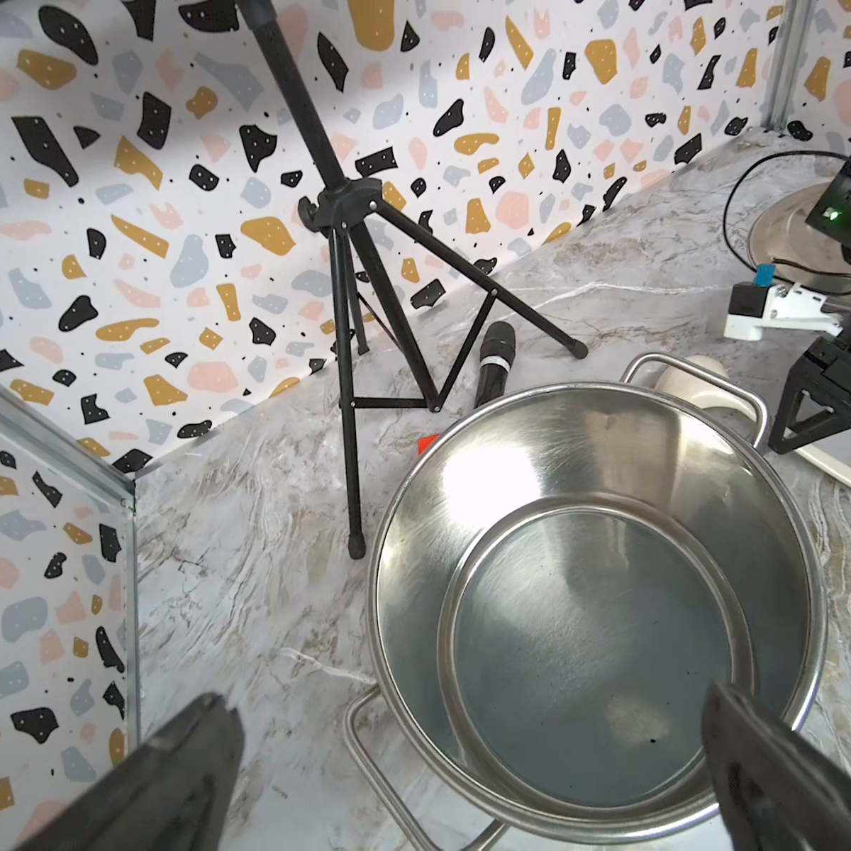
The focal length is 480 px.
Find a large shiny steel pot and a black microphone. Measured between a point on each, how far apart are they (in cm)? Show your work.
Large shiny steel pot: pixel (595, 569), depth ≈ 45.0 cm
Black microphone: pixel (501, 341), depth ≈ 59.5 cm
Gap in the image plane ≈ 24.3 cm
Depth gap = 59.5 - 45.0 = 14.5 cm
Straight-line distance = sqrt(gap in the image plane^2 + depth gap^2) = sqrt(24.3^2 + 14.5^2) = 28.3 cm
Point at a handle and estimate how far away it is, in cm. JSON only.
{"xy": [405, 820], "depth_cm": 23.1}
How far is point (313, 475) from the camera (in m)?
0.594
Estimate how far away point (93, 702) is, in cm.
50.4
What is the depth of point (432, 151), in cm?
62.0
